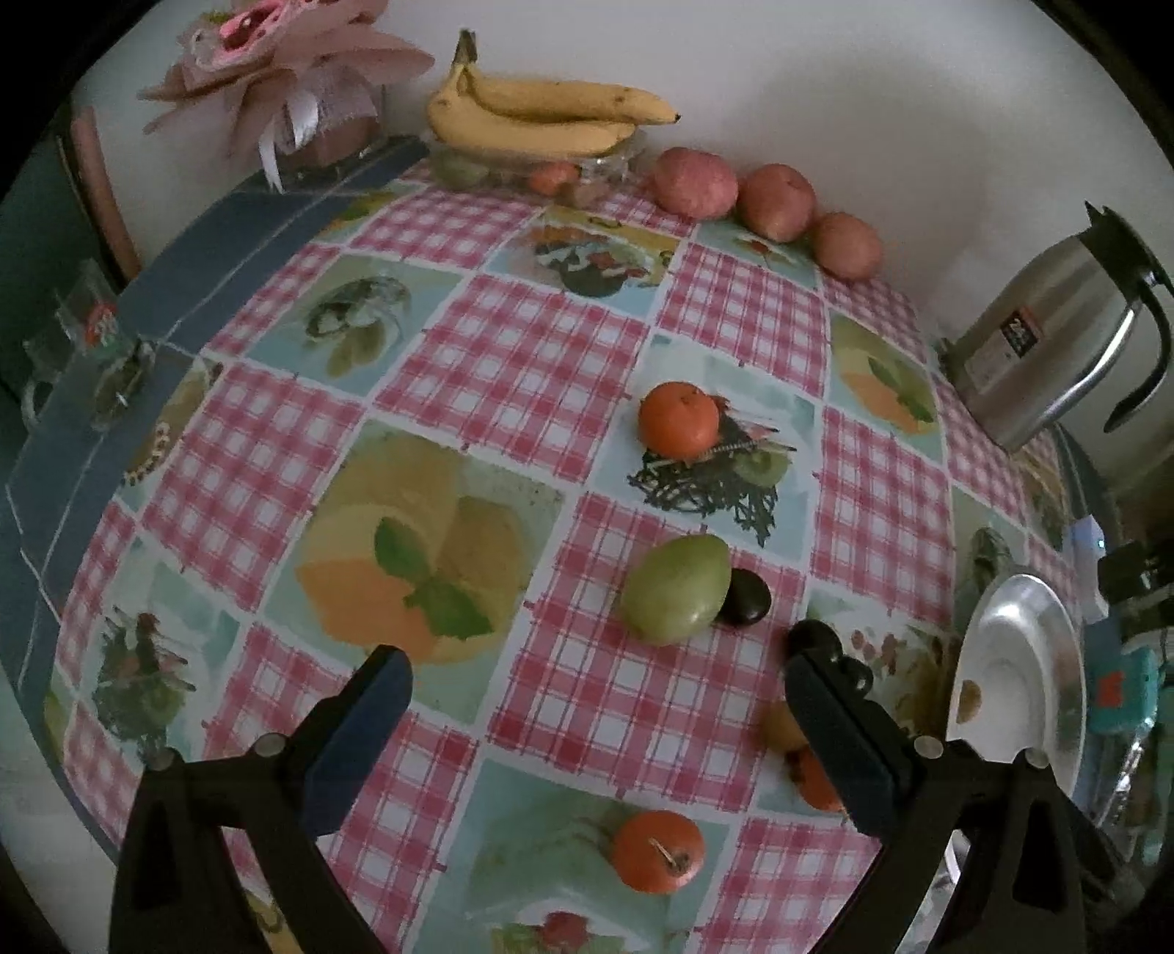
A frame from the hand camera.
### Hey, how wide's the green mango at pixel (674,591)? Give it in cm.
5 cm

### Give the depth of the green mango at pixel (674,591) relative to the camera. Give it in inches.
7 in

